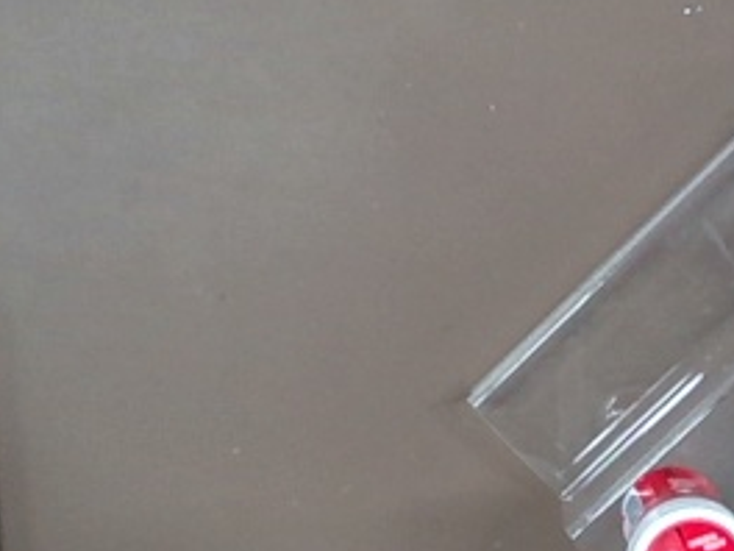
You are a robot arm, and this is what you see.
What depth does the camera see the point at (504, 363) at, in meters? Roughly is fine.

approximately 0.61 meters

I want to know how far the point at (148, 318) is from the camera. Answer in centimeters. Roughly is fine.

approximately 65 centimeters

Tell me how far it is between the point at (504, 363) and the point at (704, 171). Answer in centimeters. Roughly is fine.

approximately 15 centimeters

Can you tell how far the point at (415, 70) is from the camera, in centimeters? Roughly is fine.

approximately 62 centimeters

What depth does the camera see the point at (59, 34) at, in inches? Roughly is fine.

approximately 26 inches

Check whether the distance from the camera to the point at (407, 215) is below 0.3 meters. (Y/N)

N

